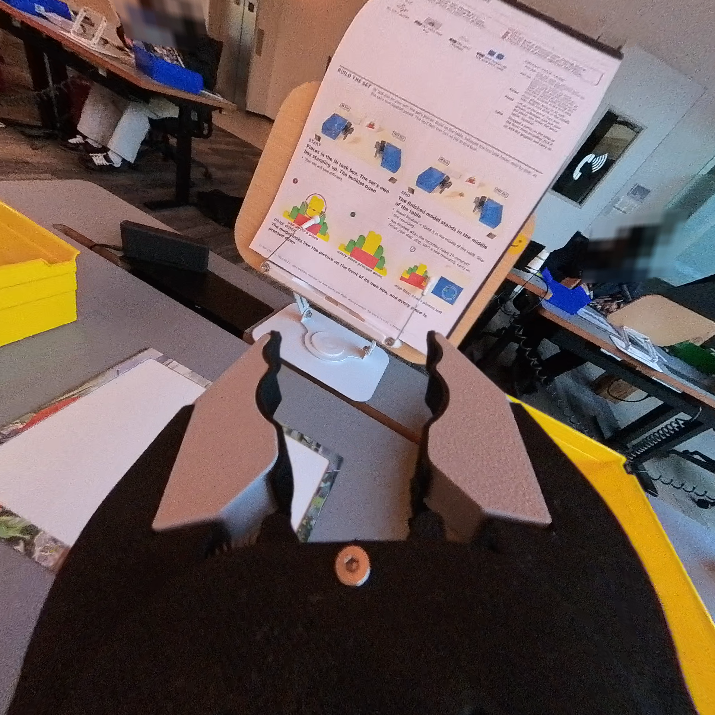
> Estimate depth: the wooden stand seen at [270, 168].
39 centimetres
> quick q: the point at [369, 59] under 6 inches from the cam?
nope
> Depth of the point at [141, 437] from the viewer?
32 centimetres
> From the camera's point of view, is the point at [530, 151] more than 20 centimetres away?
yep
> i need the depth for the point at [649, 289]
133 centimetres
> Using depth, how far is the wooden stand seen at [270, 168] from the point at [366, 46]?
17 centimetres
